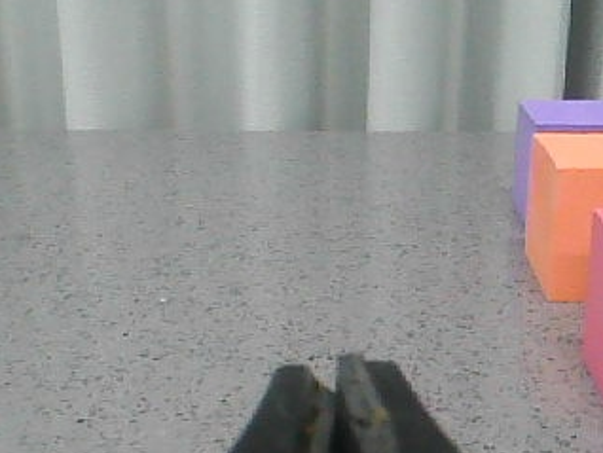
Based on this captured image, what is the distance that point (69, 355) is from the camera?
368 millimetres

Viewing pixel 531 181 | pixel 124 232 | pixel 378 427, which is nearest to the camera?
pixel 378 427

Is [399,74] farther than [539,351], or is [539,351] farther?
[399,74]

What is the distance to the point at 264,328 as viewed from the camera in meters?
0.39

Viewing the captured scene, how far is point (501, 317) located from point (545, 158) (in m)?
0.08

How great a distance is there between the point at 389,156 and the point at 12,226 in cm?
25.6

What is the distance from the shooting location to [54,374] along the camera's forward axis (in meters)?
0.35

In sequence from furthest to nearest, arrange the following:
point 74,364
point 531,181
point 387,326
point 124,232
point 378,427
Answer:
point 124,232, point 531,181, point 387,326, point 74,364, point 378,427

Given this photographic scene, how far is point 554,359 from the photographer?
35.7 cm

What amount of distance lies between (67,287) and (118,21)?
33.6cm

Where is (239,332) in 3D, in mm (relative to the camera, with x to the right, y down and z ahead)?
(-25, 44, 383)

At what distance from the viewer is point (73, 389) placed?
1.122ft

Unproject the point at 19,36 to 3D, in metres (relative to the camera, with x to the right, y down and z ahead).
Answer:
(-0.221, -0.149, 0.738)

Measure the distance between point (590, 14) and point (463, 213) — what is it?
0.26m

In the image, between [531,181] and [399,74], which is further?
[399,74]

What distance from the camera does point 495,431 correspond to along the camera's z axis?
31.0 cm

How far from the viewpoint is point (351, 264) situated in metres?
0.45

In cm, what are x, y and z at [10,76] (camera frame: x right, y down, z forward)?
(-23.2, -12.0, 75.2)

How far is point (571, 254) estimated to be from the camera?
0.40 m

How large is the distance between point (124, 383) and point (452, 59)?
45.6 centimetres

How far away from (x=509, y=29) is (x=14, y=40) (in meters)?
0.39

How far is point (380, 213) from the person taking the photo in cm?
52.5

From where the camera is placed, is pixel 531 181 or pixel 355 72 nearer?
pixel 531 181
